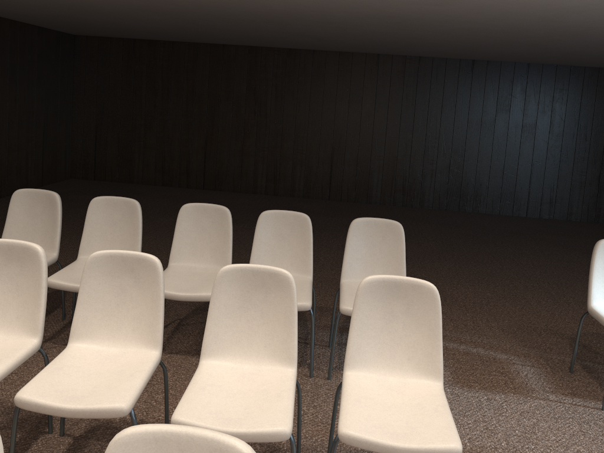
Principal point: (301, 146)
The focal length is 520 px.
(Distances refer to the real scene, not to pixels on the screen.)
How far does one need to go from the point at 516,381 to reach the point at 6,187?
6865 mm

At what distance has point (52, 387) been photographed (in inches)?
80.2

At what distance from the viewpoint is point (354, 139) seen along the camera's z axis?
850cm

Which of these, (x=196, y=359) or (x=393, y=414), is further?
(x=196, y=359)

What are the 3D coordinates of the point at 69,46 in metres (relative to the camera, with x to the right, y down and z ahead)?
(-3.87, -1.67, 8.61)

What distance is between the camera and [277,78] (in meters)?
8.52

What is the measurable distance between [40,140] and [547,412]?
300 inches

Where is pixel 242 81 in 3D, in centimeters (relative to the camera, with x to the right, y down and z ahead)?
(-98, -109, 857)

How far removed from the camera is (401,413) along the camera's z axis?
6.72 feet

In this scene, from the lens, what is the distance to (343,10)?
460 centimetres

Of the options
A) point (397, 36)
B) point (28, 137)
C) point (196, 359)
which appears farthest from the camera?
point (28, 137)

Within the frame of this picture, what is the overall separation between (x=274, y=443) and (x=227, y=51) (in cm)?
685

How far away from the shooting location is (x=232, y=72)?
28.1ft

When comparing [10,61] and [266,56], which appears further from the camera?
[266,56]

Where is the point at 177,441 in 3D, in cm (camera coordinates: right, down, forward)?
(-28, 67, 117)

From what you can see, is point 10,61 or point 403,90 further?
point 403,90

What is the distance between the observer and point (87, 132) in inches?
349

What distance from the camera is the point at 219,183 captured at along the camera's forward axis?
876cm

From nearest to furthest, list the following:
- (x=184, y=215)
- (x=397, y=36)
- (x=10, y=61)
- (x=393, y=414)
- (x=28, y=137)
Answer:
(x=393, y=414) < (x=184, y=215) < (x=397, y=36) < (x=10, y=61) < (x=28, y=137)

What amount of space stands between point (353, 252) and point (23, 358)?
6.50 ft

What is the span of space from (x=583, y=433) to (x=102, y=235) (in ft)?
10.2

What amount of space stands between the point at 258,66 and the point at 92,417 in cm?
700

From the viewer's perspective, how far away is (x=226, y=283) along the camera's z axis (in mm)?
2332
